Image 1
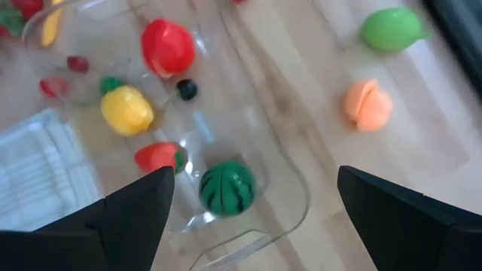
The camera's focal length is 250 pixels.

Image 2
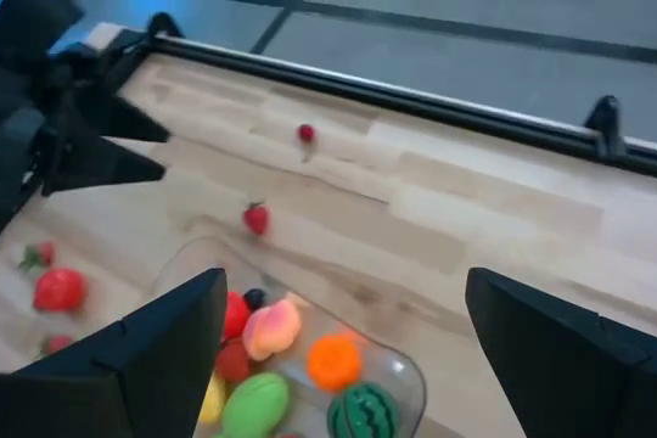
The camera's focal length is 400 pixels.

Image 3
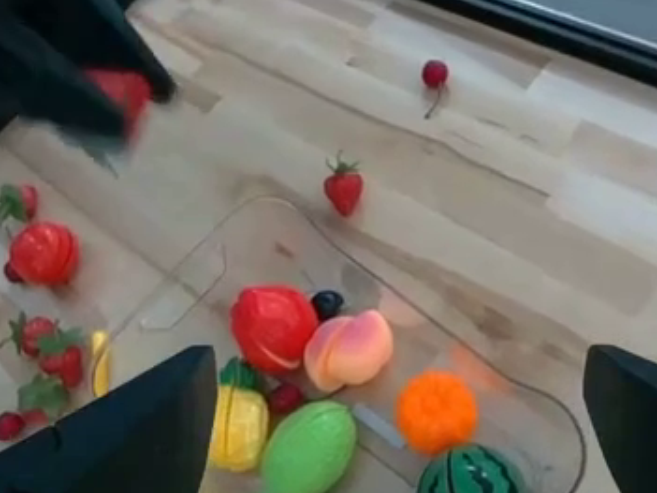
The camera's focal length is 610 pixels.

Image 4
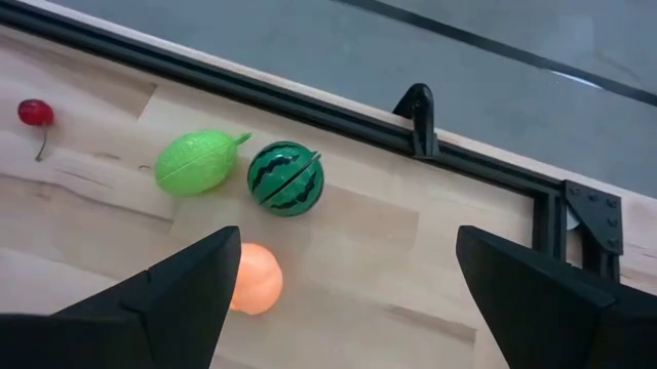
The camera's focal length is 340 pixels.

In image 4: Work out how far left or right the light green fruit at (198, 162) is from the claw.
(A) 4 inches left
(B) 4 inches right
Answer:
A
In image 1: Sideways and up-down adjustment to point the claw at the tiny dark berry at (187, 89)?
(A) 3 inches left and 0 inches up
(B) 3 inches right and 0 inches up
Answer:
A
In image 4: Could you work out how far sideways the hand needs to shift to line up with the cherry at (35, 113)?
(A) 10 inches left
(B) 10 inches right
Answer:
A
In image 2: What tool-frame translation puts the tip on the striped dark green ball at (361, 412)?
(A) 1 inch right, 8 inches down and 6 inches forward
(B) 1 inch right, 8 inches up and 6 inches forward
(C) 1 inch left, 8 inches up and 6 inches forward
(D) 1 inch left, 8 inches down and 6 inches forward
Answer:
A
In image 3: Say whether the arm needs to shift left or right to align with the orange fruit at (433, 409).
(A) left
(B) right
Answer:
B
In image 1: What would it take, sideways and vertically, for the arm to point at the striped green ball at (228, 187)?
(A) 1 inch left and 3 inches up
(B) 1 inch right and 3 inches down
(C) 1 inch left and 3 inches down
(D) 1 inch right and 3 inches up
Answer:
C
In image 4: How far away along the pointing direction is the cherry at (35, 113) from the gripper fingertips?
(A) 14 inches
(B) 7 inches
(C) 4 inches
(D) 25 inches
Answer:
B
